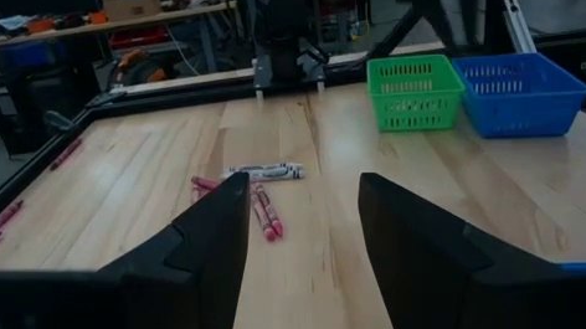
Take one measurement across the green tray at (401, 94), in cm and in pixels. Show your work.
True span ≈ 10.6 cm
Opposite edges: (370, 96), (463, 90)
Span in the image = √((463 - 370)² + (96 - 90)²) = 93 px
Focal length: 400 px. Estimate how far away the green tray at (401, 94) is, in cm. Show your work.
Depth = focal length × true span / span in the image = 400 × 10.6 / 93 = 45.6 cm
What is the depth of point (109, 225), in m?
0.423
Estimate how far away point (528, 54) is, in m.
0.541
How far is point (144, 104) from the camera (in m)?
0.727
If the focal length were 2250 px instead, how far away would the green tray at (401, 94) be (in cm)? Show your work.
Depth = focal length × true span / span in the image = 2250 × 10.6 / 93 = 256.5 cm
